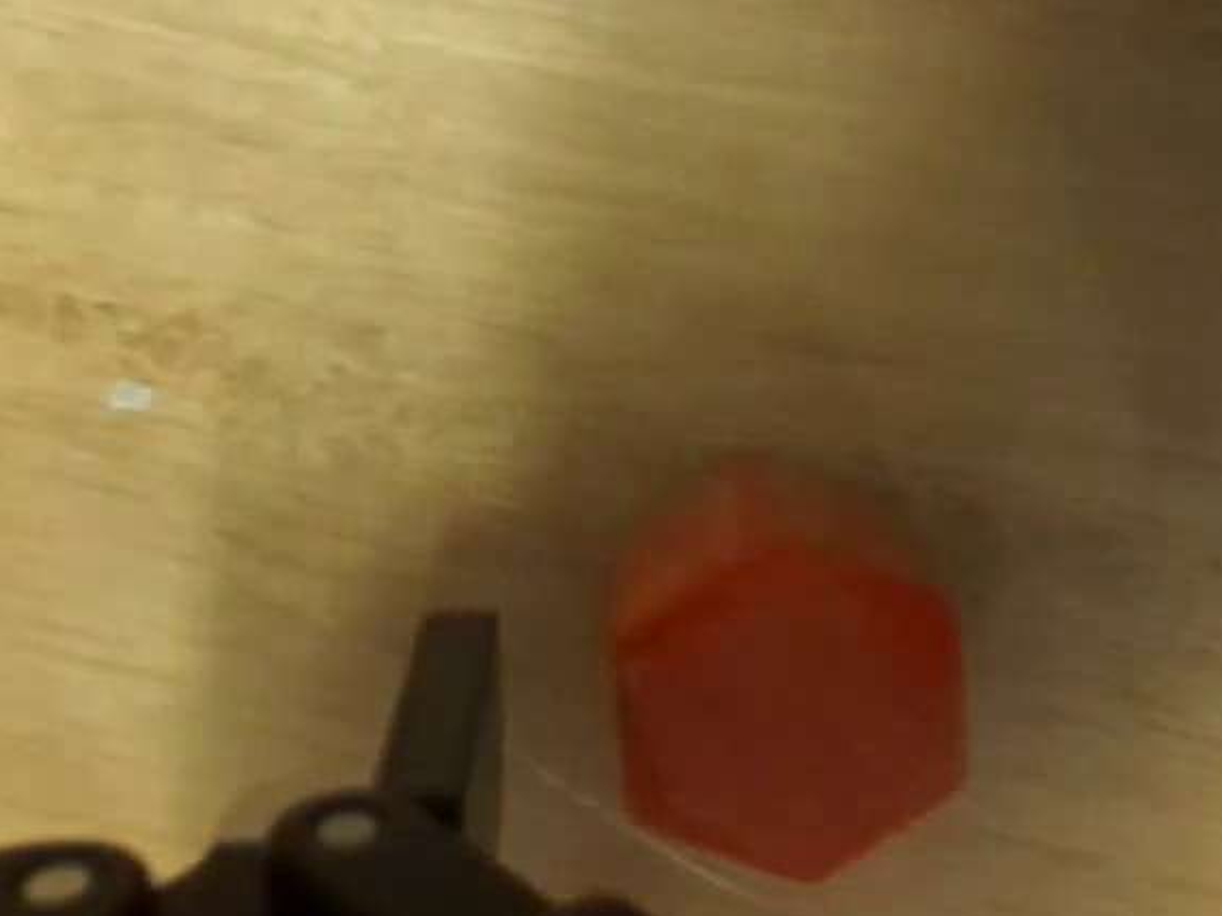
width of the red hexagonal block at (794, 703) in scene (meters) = 0.03
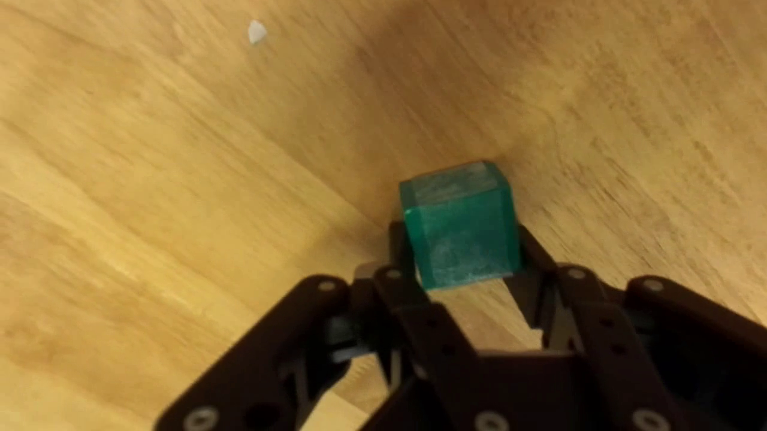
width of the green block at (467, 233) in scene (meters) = 0.03
